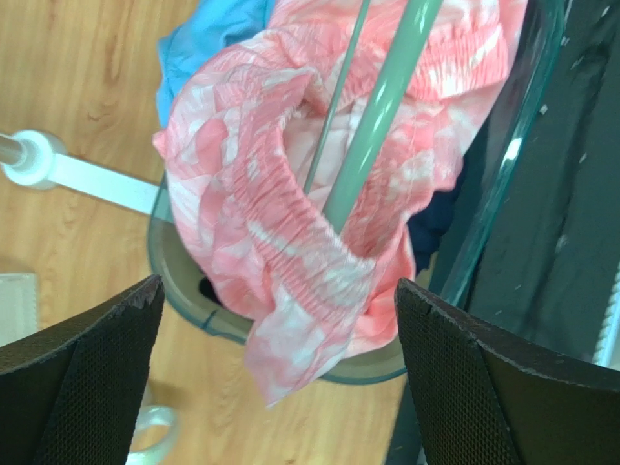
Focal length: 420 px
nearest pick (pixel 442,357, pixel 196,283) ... pixel 442,357
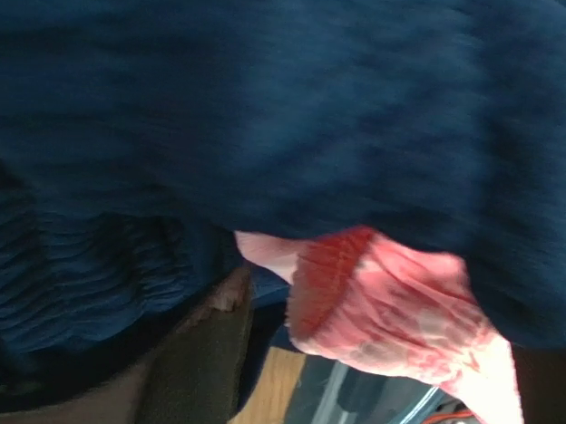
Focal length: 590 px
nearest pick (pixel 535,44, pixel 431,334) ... pixel 535,44
